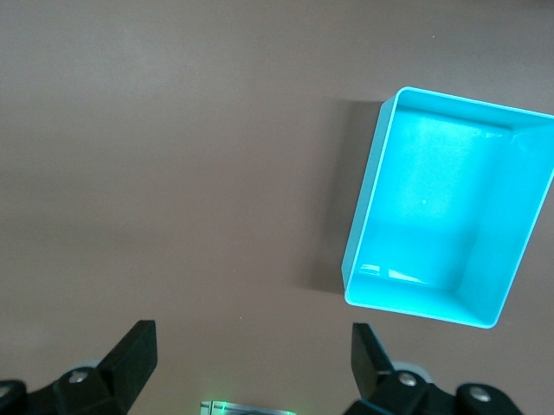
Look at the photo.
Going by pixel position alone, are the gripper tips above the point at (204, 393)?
yes
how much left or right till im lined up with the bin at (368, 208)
14.1 cm right
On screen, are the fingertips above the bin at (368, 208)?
no
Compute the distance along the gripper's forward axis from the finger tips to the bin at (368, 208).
31.6 cm
